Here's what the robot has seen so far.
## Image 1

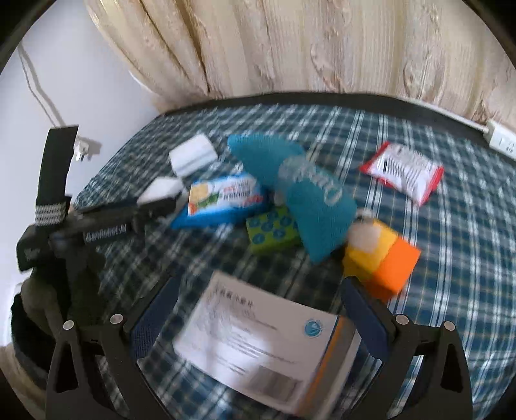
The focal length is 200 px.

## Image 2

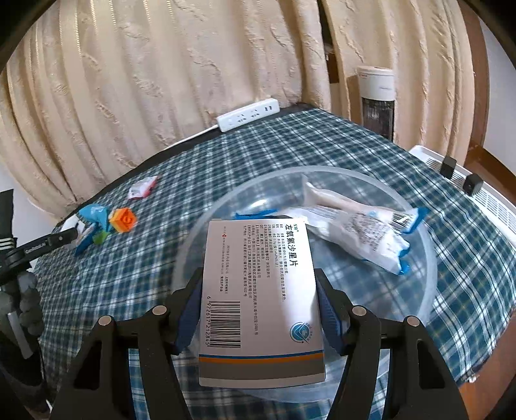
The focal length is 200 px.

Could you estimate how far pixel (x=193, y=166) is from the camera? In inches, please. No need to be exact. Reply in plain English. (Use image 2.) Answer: That's 16in.
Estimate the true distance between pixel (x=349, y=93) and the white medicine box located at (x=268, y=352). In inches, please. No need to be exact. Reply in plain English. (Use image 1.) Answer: 16in or so.
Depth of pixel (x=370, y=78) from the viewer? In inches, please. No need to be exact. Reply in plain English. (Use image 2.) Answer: Depth: 15in.
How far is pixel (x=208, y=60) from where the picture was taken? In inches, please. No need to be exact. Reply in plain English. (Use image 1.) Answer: I'd estimate 13in.
